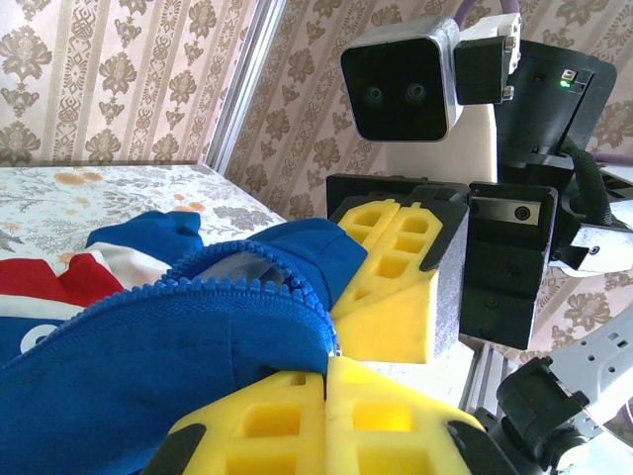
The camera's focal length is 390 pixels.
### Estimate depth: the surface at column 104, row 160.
About 71.9 centimeters.

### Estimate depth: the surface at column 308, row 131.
About 83.2 centimeters.

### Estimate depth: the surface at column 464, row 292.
About 17.0 centimeters.

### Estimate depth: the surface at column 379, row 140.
About 17.0 centimeters.

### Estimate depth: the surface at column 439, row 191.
About 15.5 centimeters.

